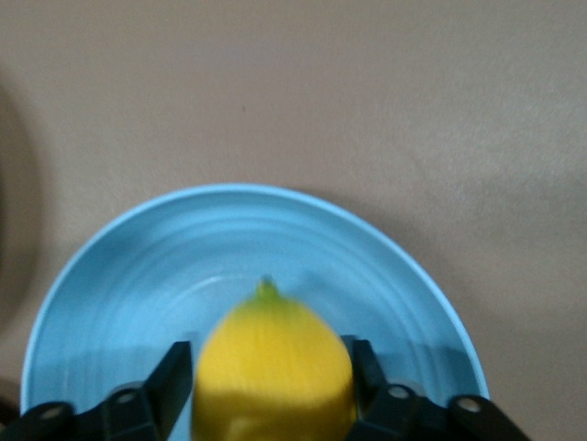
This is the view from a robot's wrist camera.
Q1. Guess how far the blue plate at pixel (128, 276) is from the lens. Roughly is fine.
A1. about 17cm

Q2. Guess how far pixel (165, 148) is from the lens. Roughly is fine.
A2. about 18cm

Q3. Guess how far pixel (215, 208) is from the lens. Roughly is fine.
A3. about 16cm

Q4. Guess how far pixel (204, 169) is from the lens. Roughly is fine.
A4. about 18cm

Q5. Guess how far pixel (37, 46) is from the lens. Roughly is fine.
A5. about 19cm

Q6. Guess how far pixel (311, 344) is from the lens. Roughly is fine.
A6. about 13cm

